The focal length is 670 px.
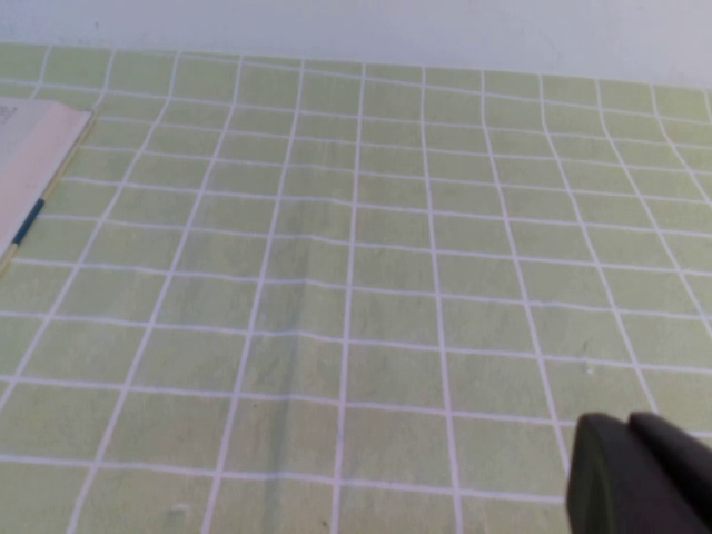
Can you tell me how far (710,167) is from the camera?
1.640ft

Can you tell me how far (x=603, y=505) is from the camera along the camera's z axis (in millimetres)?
94

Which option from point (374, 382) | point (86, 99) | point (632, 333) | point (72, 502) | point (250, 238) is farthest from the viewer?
point (86, 99)

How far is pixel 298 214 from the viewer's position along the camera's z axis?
417 millimetres

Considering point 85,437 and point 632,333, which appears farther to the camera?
point 632,333

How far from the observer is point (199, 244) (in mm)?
386

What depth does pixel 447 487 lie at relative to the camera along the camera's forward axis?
0.279 m

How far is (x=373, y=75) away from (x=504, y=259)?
0.777 ft

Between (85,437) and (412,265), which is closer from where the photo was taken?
(85,437)

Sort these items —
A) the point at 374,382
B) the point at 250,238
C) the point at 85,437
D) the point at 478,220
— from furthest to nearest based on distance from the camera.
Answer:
1. the point at 478,220
2. the point at 250,238
3. the point at 374,382
4. the point at 85,437

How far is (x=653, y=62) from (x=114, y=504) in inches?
21.30

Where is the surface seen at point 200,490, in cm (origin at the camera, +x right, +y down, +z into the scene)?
(-6.0, 8.2, 26.9)

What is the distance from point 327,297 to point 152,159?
0.174m

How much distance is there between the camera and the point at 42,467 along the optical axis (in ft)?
0.888

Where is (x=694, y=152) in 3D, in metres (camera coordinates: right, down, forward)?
(0.258, -0.098, 0.515)

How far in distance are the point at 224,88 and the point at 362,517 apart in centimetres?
37.4

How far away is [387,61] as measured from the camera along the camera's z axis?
57.3 cm

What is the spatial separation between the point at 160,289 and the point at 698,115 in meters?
0.462

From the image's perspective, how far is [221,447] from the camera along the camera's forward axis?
0.284 m

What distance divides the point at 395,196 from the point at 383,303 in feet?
0.347

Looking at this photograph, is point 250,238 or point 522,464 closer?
point 522,464

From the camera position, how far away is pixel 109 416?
292mm

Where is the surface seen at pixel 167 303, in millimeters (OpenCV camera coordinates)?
(-96, 11, 348)
